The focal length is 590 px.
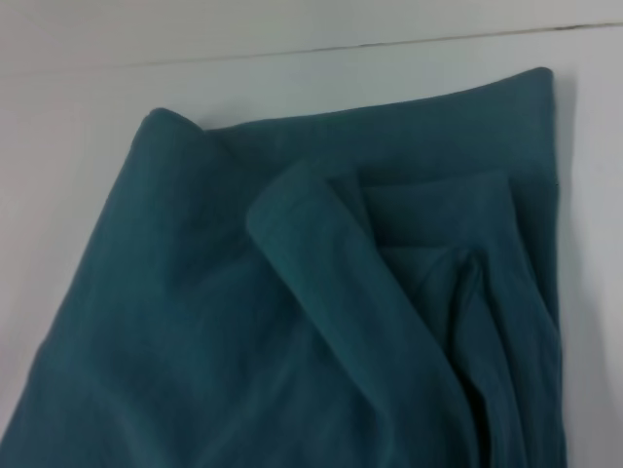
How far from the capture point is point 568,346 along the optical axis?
0.759 ft

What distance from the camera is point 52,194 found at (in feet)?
1.359

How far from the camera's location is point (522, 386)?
22.2 cm

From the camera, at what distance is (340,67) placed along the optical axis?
13.74 inches

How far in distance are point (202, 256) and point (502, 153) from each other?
148 mm

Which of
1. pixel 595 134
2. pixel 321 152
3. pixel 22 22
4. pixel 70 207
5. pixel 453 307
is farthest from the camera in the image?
pixel 22 22

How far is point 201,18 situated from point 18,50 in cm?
20.6

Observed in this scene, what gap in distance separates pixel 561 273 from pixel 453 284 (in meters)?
0.049

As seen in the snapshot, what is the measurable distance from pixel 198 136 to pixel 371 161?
0.315 feet

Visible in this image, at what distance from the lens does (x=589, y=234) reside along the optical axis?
247 millimetres

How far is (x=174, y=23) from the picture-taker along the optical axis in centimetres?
44.1

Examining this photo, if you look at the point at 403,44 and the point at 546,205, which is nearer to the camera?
the point at 546,205

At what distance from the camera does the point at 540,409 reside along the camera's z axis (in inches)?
8.64

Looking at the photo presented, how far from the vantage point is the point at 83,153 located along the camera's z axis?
42.0 centimetres

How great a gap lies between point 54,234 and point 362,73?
8.95 inches

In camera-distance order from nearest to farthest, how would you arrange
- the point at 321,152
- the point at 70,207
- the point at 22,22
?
1. the point at 321,152
2. the point at 70,207
3. the point at 22,22

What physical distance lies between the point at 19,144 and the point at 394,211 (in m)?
0.329

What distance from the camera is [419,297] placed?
230 mm

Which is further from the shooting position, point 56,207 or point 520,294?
point 56,207

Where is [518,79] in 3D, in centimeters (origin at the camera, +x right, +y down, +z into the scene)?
(9.8, -7.7, 29.1)

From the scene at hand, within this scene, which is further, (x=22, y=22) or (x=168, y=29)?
(x=22, y=22)

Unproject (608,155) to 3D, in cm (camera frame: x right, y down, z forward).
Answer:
(12.6, -3.5, 25.8)

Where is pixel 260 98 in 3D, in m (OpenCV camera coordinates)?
(-0.035, -0.085, 0.367)
